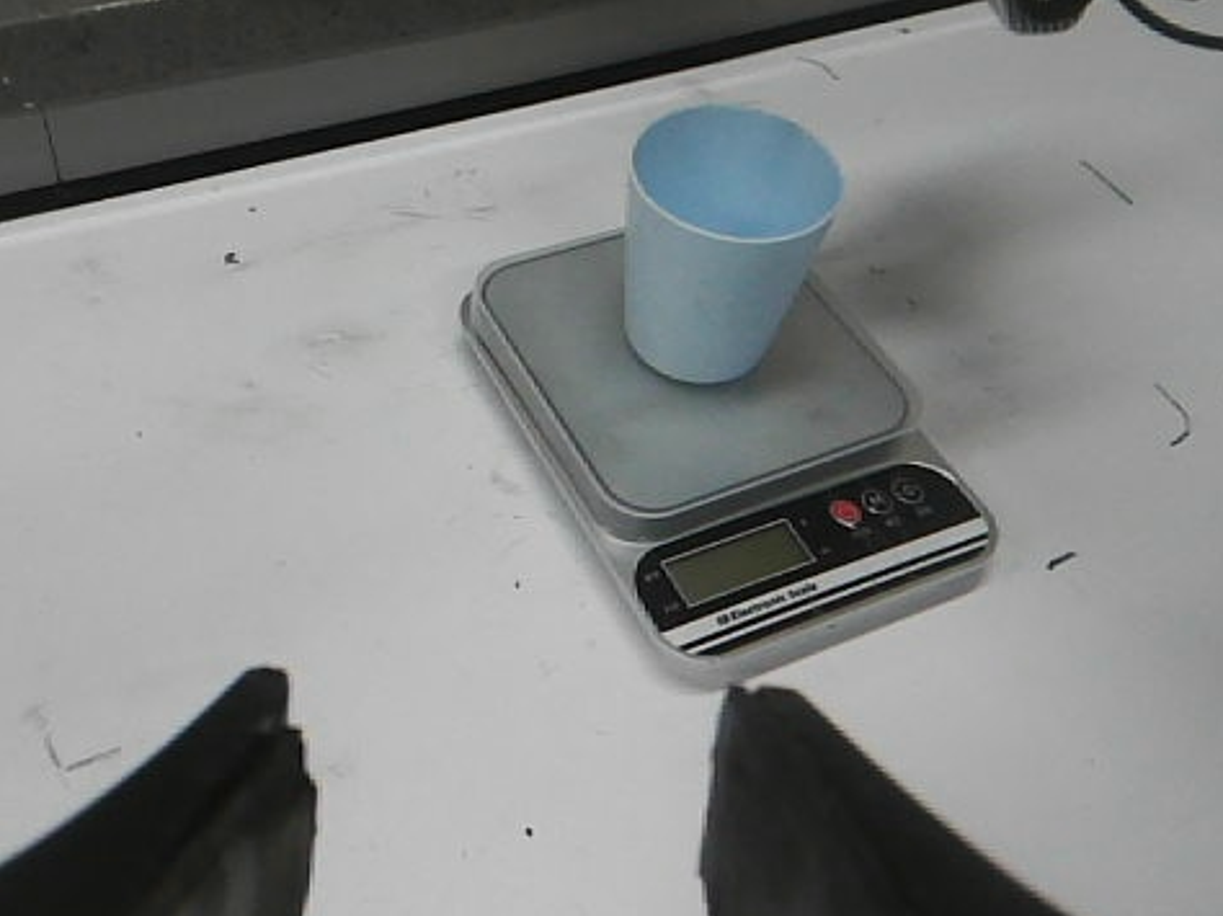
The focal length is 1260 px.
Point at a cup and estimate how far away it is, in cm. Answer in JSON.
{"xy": [731, 197], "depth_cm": 47.7}
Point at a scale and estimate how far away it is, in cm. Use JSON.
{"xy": [772, 517], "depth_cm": 46.9}
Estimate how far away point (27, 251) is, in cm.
56.3
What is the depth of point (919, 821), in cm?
9.2
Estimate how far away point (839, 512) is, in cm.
47.5
